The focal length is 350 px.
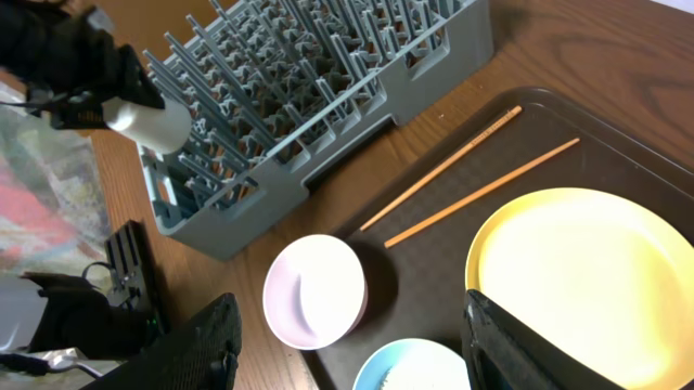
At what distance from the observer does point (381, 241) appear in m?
0.417

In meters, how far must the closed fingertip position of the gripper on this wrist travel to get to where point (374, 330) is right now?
0.305

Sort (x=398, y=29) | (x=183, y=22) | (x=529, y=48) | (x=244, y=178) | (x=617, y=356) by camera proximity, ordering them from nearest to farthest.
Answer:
(x=617, y=356), (x=244, y=178), (x=529, y=48), (x=398, y=29), (x=183, y=22)

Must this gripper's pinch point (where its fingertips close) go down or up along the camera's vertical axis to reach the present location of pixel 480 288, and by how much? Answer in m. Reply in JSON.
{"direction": "down", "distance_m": 0.061}

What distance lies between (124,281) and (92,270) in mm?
61

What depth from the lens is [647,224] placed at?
0.310 m

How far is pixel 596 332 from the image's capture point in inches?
11.89

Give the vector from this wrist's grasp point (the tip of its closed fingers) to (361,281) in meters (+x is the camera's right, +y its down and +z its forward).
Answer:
(0.018, 0.055, 0.263)

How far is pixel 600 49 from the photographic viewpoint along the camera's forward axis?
41.7cm

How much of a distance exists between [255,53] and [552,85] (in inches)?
19.24

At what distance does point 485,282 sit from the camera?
353mm

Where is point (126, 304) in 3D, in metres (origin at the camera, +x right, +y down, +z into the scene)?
(-0.309, 0.159, 0.496)

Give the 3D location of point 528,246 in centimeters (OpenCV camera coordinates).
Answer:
(18.6, 5.3, 35.2)

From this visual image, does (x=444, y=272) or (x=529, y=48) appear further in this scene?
(x=529, y=48)

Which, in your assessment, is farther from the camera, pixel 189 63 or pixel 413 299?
pixel 189 63

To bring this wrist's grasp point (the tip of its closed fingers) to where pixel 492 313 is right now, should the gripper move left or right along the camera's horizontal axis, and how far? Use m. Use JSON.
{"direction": "right", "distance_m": 0.033}

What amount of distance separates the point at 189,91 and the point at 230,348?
661mm

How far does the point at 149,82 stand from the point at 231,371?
39.3cm

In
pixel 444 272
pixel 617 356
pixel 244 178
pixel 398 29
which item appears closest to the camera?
pixel 617 356

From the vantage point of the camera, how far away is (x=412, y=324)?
36.5 centimetres

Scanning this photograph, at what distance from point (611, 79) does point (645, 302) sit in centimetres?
24.8

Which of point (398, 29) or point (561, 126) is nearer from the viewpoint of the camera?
point (561, 126)

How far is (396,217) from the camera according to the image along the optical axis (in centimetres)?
42.2

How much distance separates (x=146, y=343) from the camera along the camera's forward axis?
0.447 meters

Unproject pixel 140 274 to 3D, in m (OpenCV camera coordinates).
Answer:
(-0.298, 0.119, 0.512)

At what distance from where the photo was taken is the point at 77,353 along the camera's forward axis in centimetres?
37.7

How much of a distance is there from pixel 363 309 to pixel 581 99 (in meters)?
0.341
